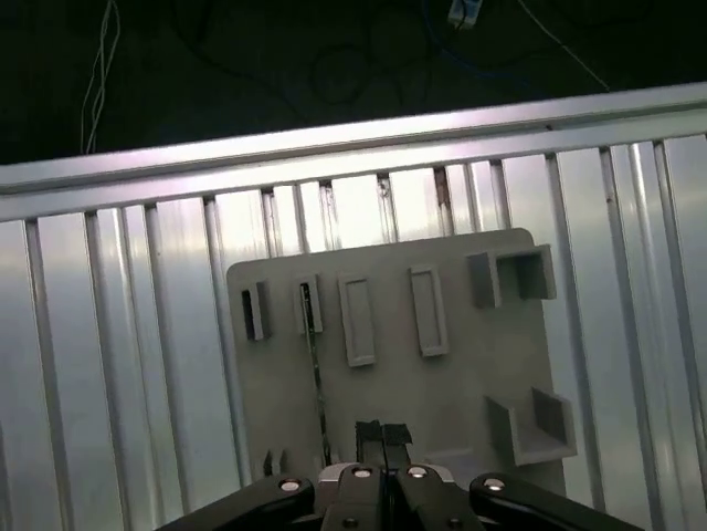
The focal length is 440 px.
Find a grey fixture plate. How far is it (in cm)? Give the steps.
Location: (433, 362)
Edge pixels: (243, 395), (547, 358)
Span in the image = sqrt((547 - 243)**2 + (395 - 358)**2) = 306 px
Physical span ~ 20.5 cm
Depth = focal length * physical span / span in the image = 440 * 20.5 / 306 = 29.5 cm
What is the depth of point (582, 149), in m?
0.31
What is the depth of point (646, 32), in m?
1.18
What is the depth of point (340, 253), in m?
0.29
